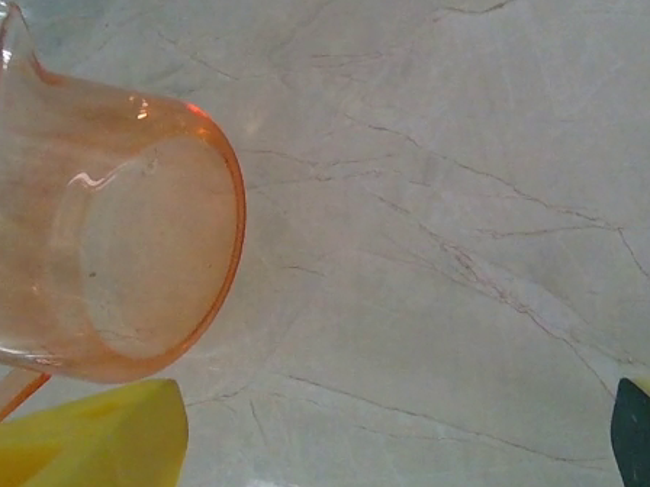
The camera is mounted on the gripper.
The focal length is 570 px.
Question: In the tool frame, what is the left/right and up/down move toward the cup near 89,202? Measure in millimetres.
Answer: In the gripper's frame, pointing the fingers straight at the cup near 89,202 calls for a shift of 141 mm to the left and 46 mm down.

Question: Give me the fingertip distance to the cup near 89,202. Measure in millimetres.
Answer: The Euclidean distance from the gripper fingertips to the cup near 89,202 is 221 mm.

